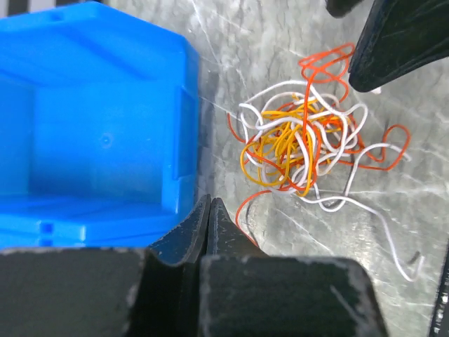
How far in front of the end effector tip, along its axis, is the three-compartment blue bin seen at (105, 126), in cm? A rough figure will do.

14

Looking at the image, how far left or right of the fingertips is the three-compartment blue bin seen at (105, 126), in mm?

left by 124

